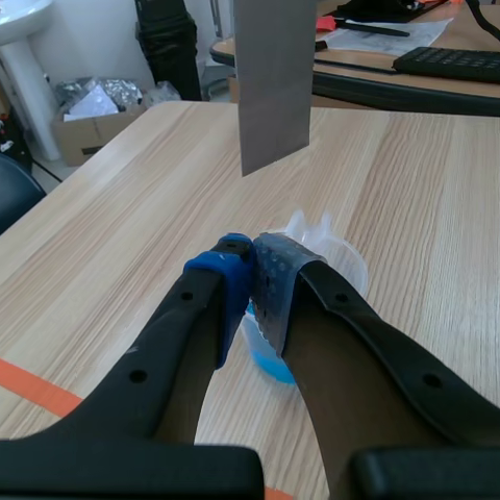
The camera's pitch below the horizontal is 43 degrees.
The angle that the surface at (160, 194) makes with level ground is 0 degrees.
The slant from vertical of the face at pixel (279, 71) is 3 degrees.
